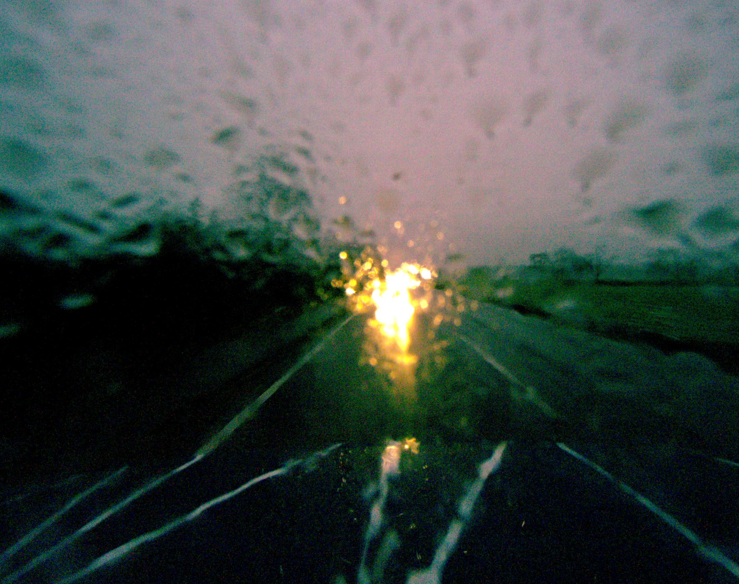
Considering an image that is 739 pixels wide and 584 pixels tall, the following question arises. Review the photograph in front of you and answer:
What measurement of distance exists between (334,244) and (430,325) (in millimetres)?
51467

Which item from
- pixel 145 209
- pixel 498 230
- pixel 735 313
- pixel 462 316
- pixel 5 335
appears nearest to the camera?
pixel 498 230

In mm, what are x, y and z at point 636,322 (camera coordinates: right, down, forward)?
(15266, 1736, 17439)

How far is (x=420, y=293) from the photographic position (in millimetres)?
28964

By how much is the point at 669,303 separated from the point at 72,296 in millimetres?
41181

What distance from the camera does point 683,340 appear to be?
12.2m

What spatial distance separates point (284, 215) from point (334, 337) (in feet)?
70.8

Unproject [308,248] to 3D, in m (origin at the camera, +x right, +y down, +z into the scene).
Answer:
(-5.82, -4.25, 31.73)

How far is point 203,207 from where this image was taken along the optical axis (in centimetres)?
5243

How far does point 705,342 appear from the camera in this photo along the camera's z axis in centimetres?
1201

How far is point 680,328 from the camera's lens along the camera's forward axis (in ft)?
50.1

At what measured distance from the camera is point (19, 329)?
6.23m

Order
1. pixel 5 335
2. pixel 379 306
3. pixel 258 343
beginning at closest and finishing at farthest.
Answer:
pixel 5 335 < pixel 258 343 < pixel 379 306

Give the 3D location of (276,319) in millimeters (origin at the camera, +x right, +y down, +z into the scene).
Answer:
(-4262, 1266, 15446)

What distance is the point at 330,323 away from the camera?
13005mm

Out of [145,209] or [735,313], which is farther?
[145,209]

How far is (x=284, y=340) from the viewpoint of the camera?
33.2 ft

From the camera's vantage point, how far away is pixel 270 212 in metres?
26.2

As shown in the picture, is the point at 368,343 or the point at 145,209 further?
the point at 145,209

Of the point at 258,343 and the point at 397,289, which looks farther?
the point at 397,289

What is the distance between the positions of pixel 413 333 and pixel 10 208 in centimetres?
3323

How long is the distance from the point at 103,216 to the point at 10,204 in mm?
26033

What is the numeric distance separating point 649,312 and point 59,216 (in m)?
47.1
